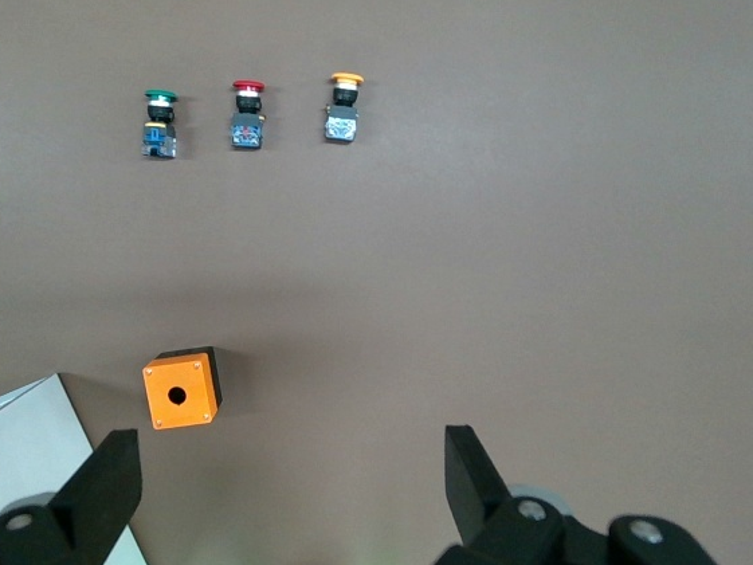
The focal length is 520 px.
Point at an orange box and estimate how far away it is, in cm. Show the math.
Pixel: (181, 380)
Edge pixels: (147, 394), (217, 383)
Apparent size = √((217 - 147)² + (394 - 383)²) = 71 px
Physical size ≈ 8.3 cm
Depth = focal length · physical size / apparent size = 520 · 8.3 / 71 = 60.8 cm
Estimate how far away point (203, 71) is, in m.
0.642
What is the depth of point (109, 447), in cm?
13.4
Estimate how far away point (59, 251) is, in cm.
66.8
